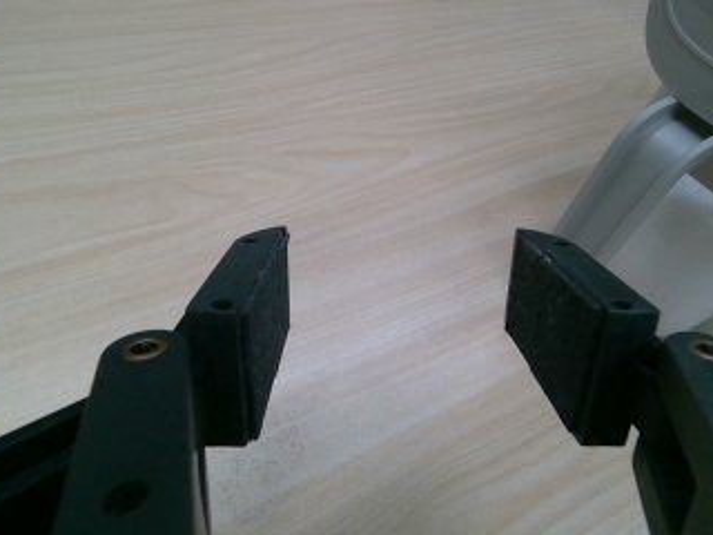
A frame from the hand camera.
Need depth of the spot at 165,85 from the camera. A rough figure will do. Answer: About 28 centimeters
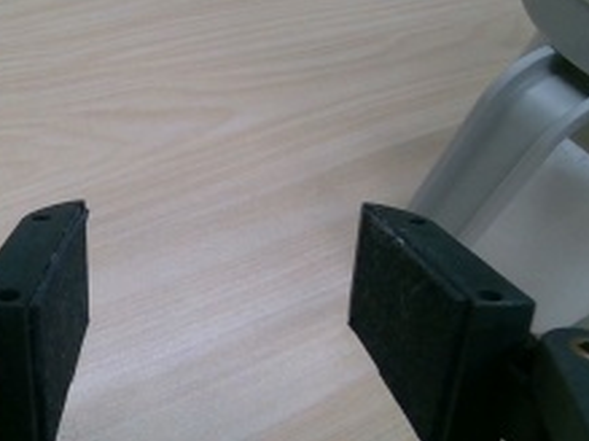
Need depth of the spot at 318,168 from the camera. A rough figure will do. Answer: About 26 centimeters
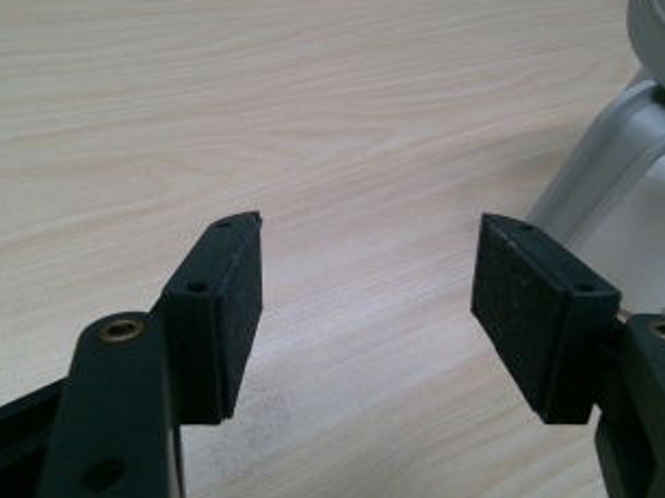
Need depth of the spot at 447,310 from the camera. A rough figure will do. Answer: About 19 centimeters
